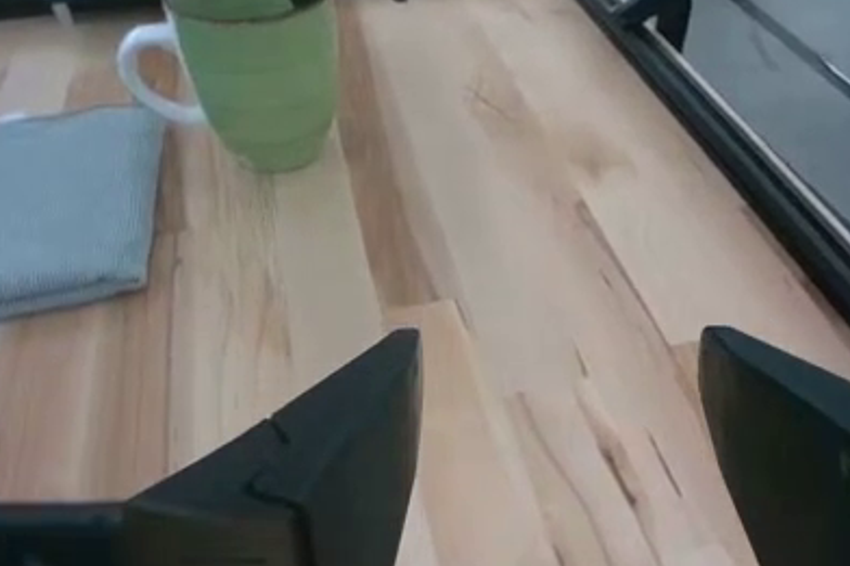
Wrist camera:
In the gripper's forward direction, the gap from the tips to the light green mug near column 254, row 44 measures 26.9 cm.
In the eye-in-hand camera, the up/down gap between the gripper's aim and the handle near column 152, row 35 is 2.2 cm up.
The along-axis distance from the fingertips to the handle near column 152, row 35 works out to 29.4 cm.
